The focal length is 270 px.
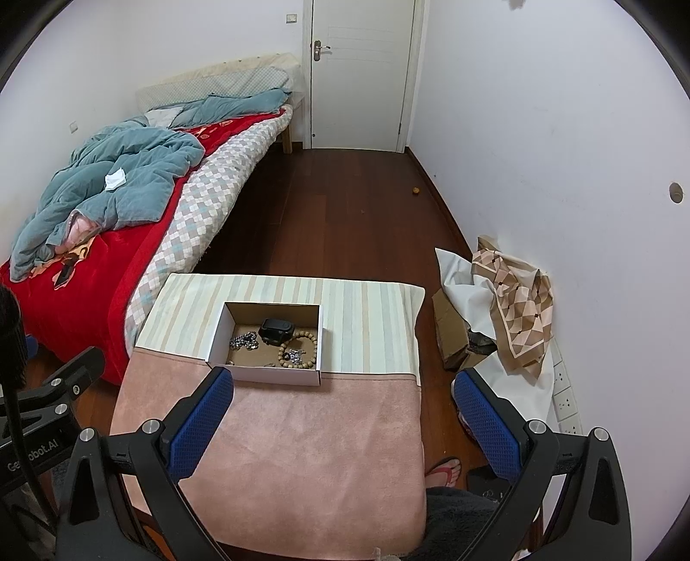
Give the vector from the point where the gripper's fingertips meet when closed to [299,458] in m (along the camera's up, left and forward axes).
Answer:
(-0.220, 0.070, 0.225)

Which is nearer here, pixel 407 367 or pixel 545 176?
pixel 407 367

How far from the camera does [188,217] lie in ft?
2.27

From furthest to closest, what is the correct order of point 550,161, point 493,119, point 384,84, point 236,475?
point 384,84
point 493,119
point 550,161
point 236,475

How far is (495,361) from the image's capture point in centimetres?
72.7

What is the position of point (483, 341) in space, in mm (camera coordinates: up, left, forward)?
(-165, -476, 804)

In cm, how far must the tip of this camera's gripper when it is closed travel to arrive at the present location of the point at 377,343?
37.5

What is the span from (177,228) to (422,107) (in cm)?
201.5

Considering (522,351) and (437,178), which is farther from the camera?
(437,178)

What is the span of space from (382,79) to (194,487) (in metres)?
2.60

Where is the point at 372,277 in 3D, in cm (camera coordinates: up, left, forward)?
(7.5, -13.6, 122.5)

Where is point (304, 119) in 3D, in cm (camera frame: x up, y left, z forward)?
(154.3, 34.1, 198.4)

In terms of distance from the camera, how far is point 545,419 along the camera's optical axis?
57.9cm

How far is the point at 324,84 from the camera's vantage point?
172.0 centimetres

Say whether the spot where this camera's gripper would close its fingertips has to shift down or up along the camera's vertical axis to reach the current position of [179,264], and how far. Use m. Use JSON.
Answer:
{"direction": "up", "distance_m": 0.113}

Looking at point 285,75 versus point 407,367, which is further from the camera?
point 285,75

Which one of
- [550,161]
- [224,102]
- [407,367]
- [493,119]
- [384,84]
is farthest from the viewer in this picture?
[384,84]

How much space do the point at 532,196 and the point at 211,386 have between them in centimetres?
104.3

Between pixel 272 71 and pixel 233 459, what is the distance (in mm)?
2343

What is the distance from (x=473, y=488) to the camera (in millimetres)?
633

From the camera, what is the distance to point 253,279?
1.895 feet

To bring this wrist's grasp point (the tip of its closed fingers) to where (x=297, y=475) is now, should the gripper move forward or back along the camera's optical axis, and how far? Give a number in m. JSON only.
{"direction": "forward", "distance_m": 0.206}

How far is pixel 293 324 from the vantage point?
0.46 metres

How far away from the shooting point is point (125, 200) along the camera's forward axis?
1.976 ft

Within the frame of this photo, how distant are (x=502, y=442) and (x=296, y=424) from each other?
15.08 inches

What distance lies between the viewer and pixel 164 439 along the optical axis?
0.06 m

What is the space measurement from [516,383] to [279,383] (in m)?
0.72
